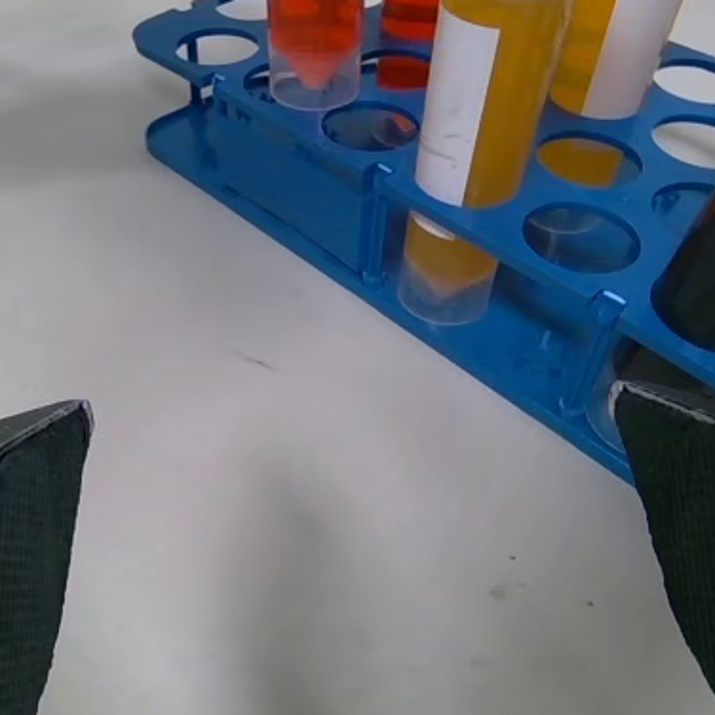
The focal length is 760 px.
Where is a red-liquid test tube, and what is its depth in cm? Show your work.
Position in the image: (314, 0)
Opposite edges: (269, 16), (362, 16)
Size in pixels = 362 - 269 = 93 px
Actual size: about 2.6 cm
Depth = focal length * actual size / size in pixels = 760 * 2.6 / 93 = 21.2 cm
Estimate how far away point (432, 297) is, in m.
0.22
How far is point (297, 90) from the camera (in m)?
0.22
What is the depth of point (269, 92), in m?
0.24
